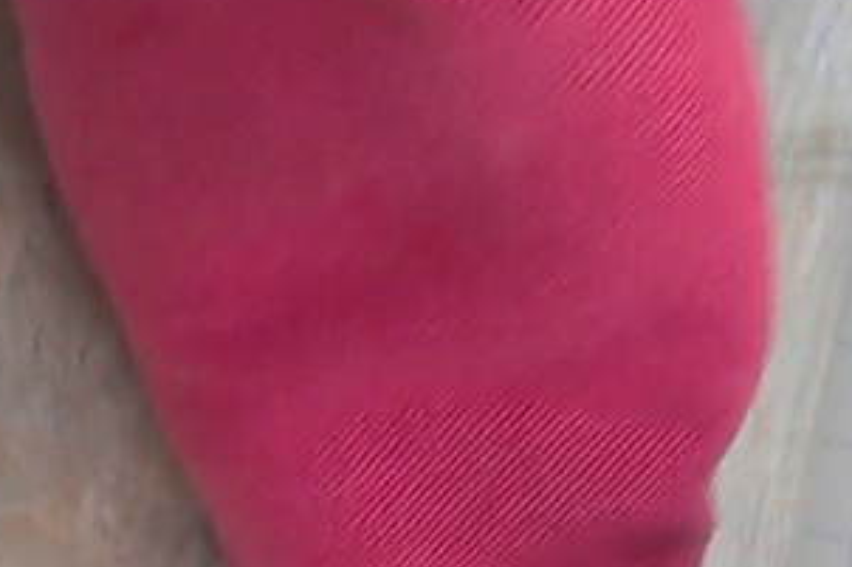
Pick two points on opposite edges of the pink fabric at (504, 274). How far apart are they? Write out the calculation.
Physical size ≈ 9.3 cm
Edges: (135, 353), (770, 218)
Apparent size = √((770 - 135)² + (353 - 218)²) = 649 px
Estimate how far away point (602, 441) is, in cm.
15.7
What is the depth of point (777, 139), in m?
0.569
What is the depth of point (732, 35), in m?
0.137
